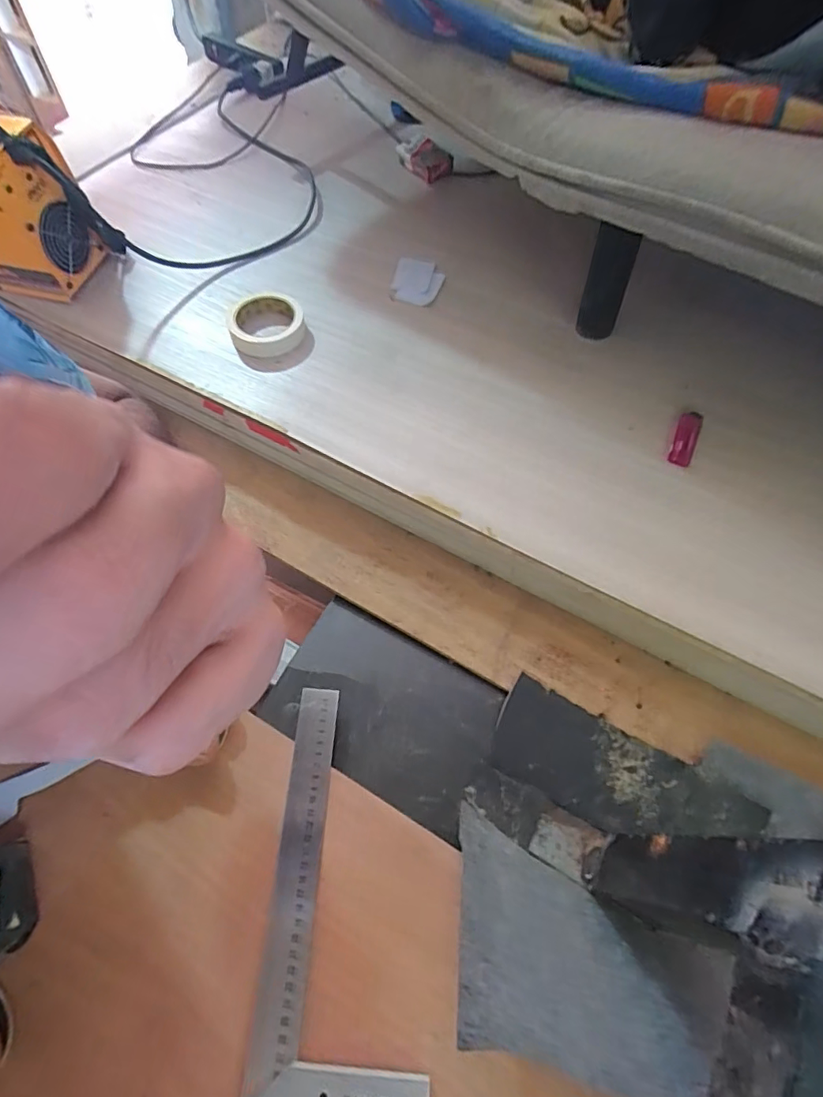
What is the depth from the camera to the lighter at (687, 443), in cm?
58.1
